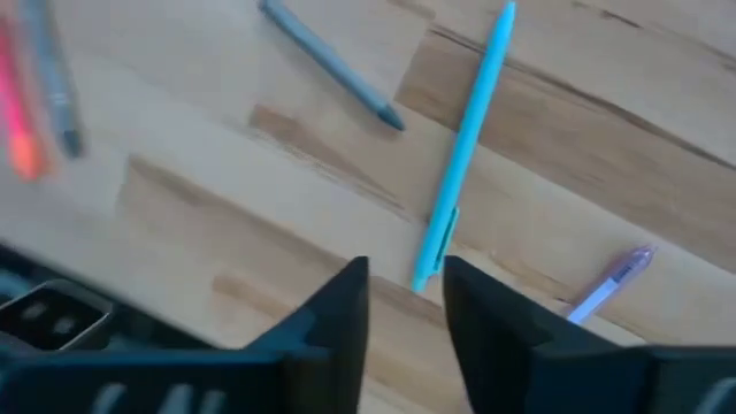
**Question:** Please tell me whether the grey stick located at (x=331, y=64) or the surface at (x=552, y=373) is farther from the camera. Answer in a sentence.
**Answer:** The grey stick located at (x=331, y=64) is further.

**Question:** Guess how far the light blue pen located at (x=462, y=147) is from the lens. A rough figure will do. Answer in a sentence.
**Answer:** The light blue pen located at (x=462, y=147) sits about 0.18m away.

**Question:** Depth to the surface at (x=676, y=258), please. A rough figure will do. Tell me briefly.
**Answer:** Depth: 0.19m.

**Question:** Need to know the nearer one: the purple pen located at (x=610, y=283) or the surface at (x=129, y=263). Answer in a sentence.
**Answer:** The closer one is the purple pen located at (x=610, y=283).

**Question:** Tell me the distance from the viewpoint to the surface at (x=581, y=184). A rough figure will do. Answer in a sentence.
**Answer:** It's 0.18m away.

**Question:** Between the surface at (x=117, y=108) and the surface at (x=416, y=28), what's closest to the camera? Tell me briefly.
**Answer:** Looks like the surface at (x=416, y=28).

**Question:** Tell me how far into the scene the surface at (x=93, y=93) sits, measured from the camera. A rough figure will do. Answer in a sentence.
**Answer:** I'd say 0.20m.

